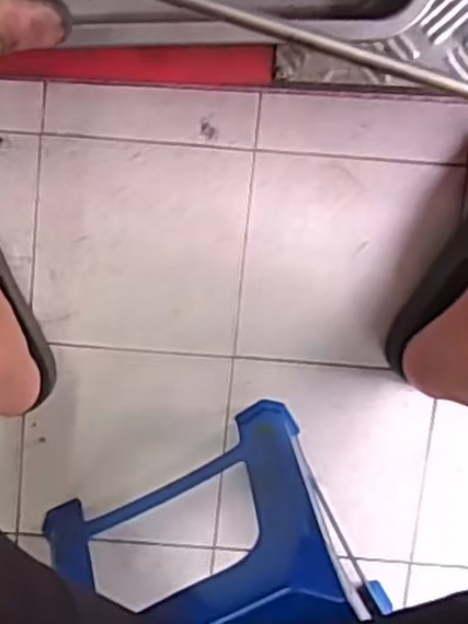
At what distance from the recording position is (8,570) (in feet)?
1.35

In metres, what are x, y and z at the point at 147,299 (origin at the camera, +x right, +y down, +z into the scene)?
(-0.086, -0.013, 0.728)

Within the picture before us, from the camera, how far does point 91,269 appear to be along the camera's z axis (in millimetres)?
711

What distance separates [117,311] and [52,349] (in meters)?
0.08

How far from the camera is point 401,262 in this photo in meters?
0.76

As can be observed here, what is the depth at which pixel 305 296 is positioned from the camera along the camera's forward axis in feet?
2.46

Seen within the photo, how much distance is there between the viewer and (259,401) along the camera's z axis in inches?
30.12

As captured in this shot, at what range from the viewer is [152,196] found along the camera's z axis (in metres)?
0.70

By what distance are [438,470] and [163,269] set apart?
47.1cm

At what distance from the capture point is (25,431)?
74.0cm

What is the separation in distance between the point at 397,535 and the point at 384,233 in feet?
0.99

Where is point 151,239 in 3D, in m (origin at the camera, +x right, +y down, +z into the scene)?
(-0.080, -0.070, 0.714)

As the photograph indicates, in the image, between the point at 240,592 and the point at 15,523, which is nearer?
the point at 240,592

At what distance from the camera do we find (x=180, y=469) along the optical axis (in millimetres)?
766

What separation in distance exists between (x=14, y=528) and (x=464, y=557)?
54.7 centimetres

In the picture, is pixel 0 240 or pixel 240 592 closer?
pixel 240 592

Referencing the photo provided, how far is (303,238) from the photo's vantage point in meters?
0.74

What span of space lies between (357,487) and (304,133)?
1.145ft

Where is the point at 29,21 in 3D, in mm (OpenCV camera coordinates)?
(-57, -80, 199)

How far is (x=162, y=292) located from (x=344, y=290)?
0.17 metres
